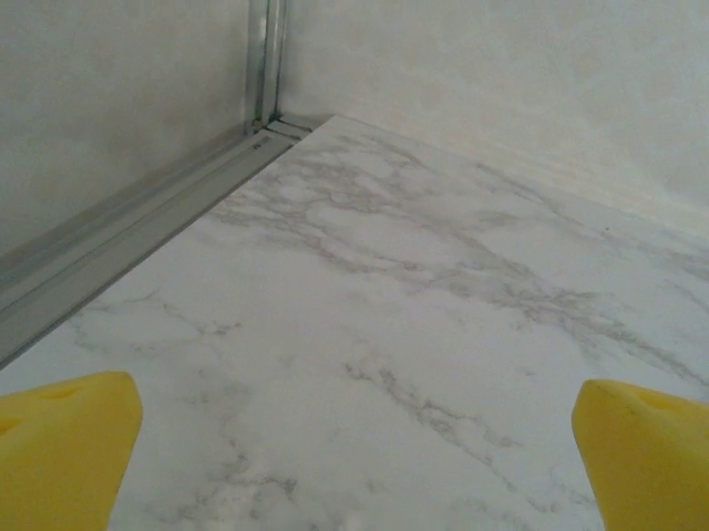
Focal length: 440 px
**Question:** the rail at column 132, row 232 or the spot at pixel column 337, row 73 nearer to camera
**Answer:** The rail at column 132, row 232

**Question:** Which is further off, the spot at pixel column 411, row 237 or the spot at pixel column 497, row 29?
**Answer:** The spot at pixel column 497, row 29

**Question:** So how far away from us is the spot at pixel column 187, row 121 in this picture, in inches? Roughly is fine.
**Answer:** 16 inches

**Question:** Compare the spot at pixel column 48, row 91 with the spot at pixel column 559, row 200: which one is closer to the camera?
**Answer:** The spot at pixel column 48, row 91

**Question:** i need the depth for the spot at pixel column 250, row 16
Use inches. Roughly is fine.
**Answer:** 17 inches

